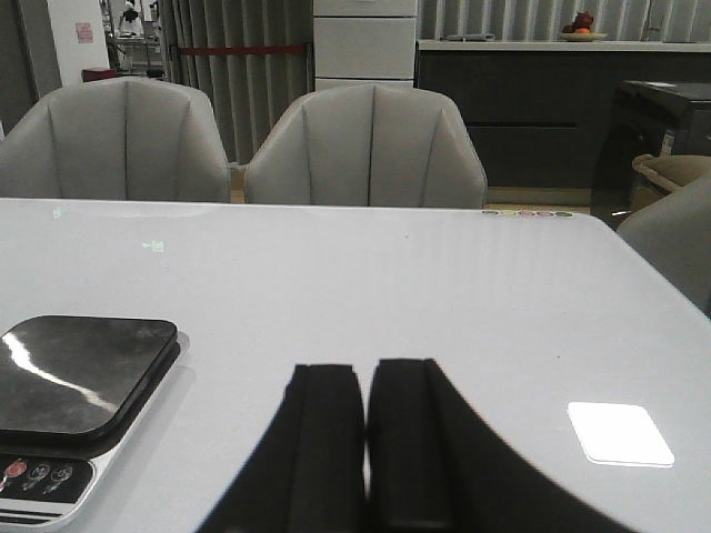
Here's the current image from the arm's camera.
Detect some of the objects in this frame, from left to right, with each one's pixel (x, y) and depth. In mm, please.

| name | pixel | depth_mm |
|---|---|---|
| beige armchair | [119, 138] | 1180 |
| beige armchair | [361, 144] | 1157 |
| white square paper | [608, 433] | 394 |
| beige armchair | [672, 233] | 725 |

